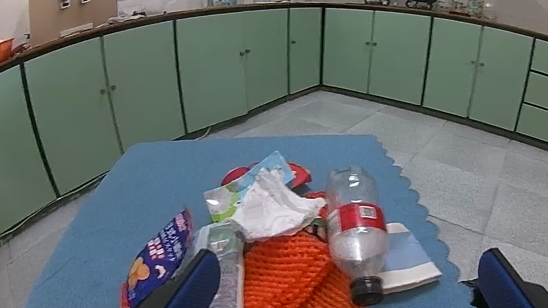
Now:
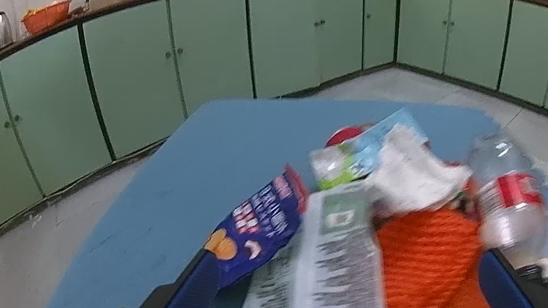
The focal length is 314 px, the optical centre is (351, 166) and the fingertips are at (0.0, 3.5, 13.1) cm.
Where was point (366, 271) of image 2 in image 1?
[232, 283]
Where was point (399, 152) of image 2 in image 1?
[264, 191]
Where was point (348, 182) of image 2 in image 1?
[233, 216]
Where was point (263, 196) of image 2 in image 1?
[167, 230]
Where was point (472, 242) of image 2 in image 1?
[320, 259]
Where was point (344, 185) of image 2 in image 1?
[227, 219]
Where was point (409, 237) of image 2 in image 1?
[269, 257]
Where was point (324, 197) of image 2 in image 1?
[210, 229]
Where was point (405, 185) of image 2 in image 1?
[264, 217]
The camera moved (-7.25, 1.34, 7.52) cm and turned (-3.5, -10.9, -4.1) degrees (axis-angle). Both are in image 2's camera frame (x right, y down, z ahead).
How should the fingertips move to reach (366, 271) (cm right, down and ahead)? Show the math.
Same point in image 1: (232, 283)
Lens distortion: too large to triangulate
Estimated depth ≈ 19.7 cm
Right of the camera ≈ 1.0 cm
Down from the camera ≈ 6.8 cm
Offset = (right, down, depth) - fingertips = (1.0, 6.8, 19.7) - (0.0, 3.5, 13.1) = (1.0, 3.3, 6.6) cm
If I closed now, would that point be between the fingertips? no
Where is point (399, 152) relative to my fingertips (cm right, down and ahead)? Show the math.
Same point in image 1: (264, 191)
Lens distortion: small
Corrected for the turn = (264, 191) rotated by (3.5, 10.9, 4.1) degrees = (325, 167)
Disparity in x = 325 - 399 = -74 px
Pixels from centre = 325 - 351 = -26 px
Depth = (focal length * move right - pixels from centre * move ahead) / disparity = (314 * (-7.25) - (-26) * 7.52) / (-74) = (-2276.5 - (-195.52)) / (-74) = -2080.98 / (-74) = 28.1 cm
Right of the camera = (x - centre x) * depth / focal length = (399 - 351) * 28.1 / 314 = 4.3 cm
Down from the camera = (y - centre y) * depth / focal length = (152 - 166) * 28.1 / 314 = -1.3 cm
Offset = (right, down, depth) - fingertips = (4.3, -1.3, 28.1) - (0.0, 3.5, 13.1) = (4.3, -4.8, 15.0) cm
If I closed now, would that point be between the fingertips? no
